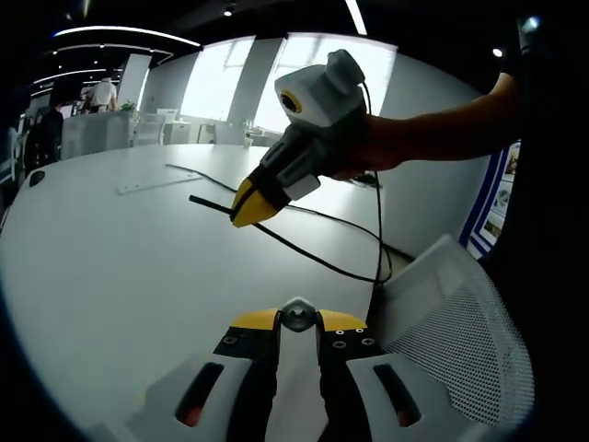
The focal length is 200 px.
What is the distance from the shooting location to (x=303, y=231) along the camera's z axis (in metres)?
0.460

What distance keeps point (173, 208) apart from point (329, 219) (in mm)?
427

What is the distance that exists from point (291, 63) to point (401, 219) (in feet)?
9.758

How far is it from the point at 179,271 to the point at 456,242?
437 millimetres

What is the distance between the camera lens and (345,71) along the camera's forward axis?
4.73 inches

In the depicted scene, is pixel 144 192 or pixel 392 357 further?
pixel 144 192

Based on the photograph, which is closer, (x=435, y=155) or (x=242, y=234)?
(x=435, y=155)

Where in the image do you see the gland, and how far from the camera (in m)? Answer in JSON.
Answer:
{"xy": [296, 316], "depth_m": 0.115}

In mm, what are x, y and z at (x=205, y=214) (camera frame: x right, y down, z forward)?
(-201, -20, 393)

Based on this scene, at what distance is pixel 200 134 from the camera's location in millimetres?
3126

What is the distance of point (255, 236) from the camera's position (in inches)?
14.98

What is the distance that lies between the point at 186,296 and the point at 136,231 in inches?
6.91

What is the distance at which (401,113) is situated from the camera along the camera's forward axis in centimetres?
190.5

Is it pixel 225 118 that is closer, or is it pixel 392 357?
pixel 392 357

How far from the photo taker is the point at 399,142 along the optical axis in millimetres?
182

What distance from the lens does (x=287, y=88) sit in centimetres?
14.2

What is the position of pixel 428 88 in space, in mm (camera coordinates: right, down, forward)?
(1658, -1705, 1604)

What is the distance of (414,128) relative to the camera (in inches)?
7.06
